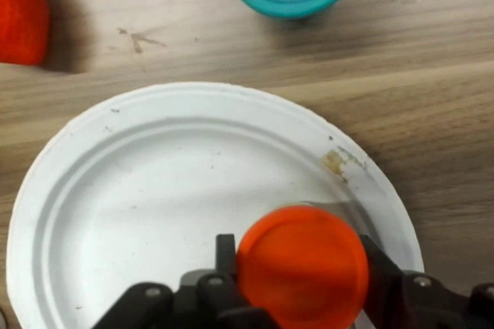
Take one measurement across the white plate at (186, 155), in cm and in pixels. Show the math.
True span ≈ 19.2 cm
Opposite edges: (7, 252), (368, 156)
Span in the image = sqrt((368 - 7)^2 + (252 - 156)^2) = 374 px
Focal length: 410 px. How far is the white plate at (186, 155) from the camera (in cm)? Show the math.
Depth = focal length * true span / span in the image = 410 * 19.2 / 374 = 21.0 cm
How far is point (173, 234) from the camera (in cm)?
22.3
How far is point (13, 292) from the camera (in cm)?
23.1
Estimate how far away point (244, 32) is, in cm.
18.9
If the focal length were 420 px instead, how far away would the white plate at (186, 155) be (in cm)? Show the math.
Depth = focal length * true span / span in the image = 420 * 19.2 / 374 = 21.6 cm
